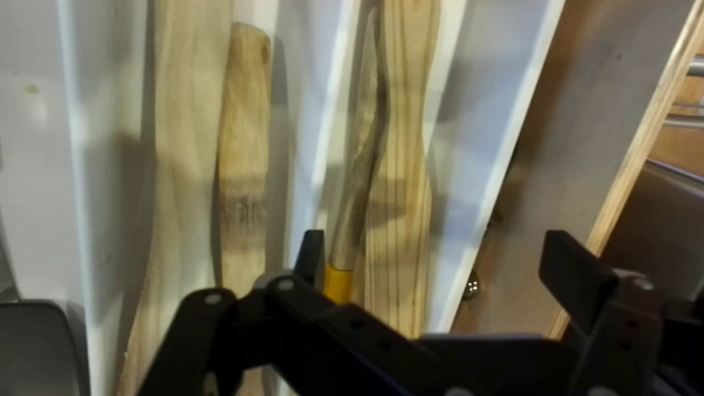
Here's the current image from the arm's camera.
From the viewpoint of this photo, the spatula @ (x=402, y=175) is 0.214 meters away.
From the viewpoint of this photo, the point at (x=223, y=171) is 0.186 meters away.
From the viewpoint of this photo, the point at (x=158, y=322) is 0.200 meters away.
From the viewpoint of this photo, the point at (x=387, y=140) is 0.205 meters away.
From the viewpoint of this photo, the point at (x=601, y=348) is 0.082 meters away.
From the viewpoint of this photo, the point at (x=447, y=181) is 0.234 meters away.
